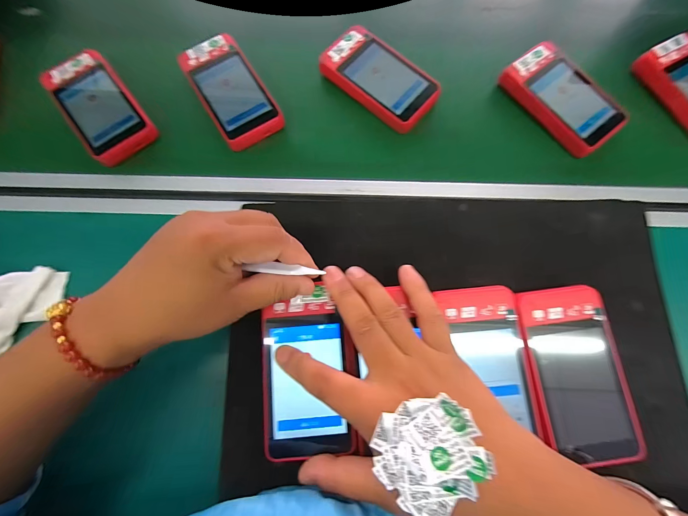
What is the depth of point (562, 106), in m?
0.29
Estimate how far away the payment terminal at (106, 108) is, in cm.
29.9
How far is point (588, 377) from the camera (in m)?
0.20
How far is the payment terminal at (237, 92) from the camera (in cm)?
30.2
